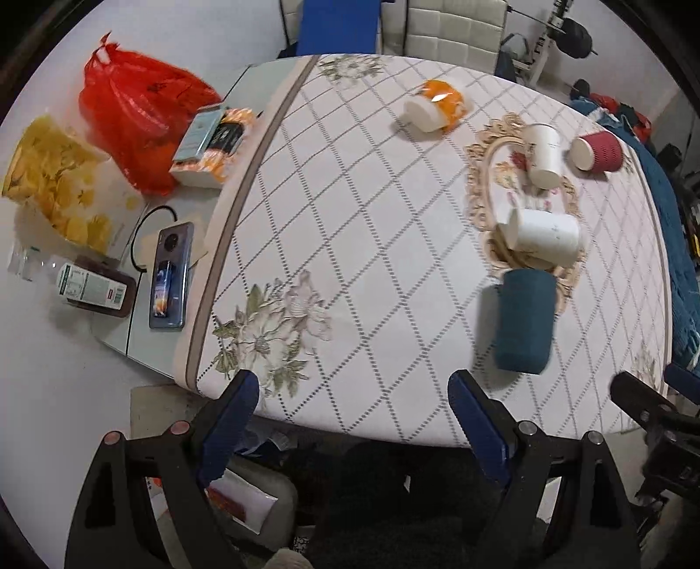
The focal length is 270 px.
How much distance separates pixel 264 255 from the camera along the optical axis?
12.85 inches

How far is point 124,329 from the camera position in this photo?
1.076ft

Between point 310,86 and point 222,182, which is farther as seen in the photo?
point 310,86

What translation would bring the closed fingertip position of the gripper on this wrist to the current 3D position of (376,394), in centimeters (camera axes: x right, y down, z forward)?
(2.7, 7.2, 15.2)

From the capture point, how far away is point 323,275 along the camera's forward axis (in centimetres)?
31.5

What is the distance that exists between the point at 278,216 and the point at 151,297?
23.0cm

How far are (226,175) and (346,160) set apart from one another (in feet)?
0.591

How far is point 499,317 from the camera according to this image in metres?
0.261

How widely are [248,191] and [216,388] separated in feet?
0.903

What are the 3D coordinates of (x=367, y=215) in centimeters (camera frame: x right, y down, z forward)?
(2.0, -10.3, 32.6)

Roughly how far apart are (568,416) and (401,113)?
0.523 metres

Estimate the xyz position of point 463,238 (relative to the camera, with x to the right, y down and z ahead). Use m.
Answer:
(0.140, -0.074, 0.310)

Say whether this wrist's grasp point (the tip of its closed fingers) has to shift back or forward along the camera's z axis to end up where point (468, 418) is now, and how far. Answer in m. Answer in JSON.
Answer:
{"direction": "back", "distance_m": 0.042}

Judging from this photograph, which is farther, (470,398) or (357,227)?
(357,227)

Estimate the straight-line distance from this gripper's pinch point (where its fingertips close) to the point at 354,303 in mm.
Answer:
176

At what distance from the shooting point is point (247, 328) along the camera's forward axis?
310 millimetres

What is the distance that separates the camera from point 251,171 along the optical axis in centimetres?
35.5

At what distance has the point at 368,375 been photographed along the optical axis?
0.944ft

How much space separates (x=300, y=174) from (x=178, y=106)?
26.7 cm

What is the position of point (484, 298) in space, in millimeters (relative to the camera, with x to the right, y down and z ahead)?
(159, 1, 294)

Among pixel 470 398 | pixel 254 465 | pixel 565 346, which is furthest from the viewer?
pixel 254 465

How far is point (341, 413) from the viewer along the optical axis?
0.920 feet

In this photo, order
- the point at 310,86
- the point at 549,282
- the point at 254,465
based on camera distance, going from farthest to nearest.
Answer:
the point at 254,465 > the point at 310,86 > the point at 549,282

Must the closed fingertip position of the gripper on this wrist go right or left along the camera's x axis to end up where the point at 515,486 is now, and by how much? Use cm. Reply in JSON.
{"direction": "right", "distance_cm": 4.2}

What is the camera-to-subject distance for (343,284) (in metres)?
0.310

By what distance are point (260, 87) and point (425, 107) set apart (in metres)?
0.360

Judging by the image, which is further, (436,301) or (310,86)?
(310,86)
